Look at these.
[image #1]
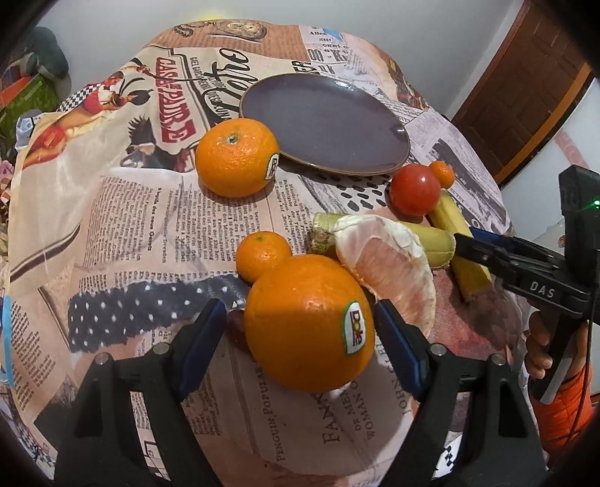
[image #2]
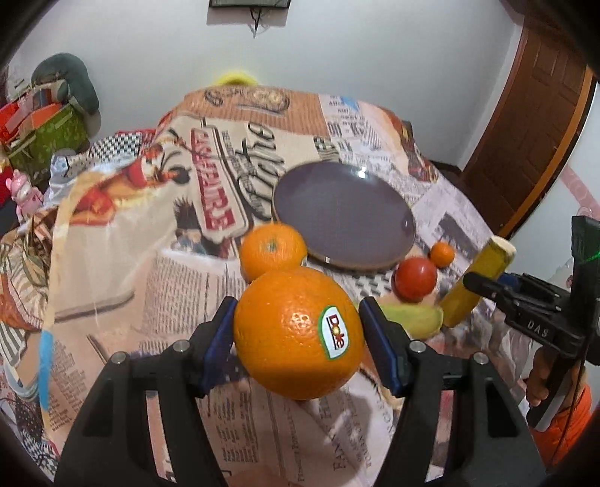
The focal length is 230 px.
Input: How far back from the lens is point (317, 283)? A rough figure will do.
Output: 10 cm or so.
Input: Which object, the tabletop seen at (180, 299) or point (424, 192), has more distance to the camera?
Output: It's point (424, 192).
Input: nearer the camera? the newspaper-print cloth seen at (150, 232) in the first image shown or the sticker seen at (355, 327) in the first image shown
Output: It's the sticker.
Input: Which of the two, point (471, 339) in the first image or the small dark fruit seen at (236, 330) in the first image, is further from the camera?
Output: Point (471, 339) in the first image, I'd say.
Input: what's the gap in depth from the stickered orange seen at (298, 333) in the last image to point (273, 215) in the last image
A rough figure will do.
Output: Estimated 19 cm.
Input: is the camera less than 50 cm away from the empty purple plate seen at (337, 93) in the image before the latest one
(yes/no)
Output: yes
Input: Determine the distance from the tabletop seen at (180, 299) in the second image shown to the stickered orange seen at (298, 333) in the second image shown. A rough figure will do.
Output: 15 cm or so.
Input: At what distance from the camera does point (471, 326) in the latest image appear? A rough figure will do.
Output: About 22 cm.
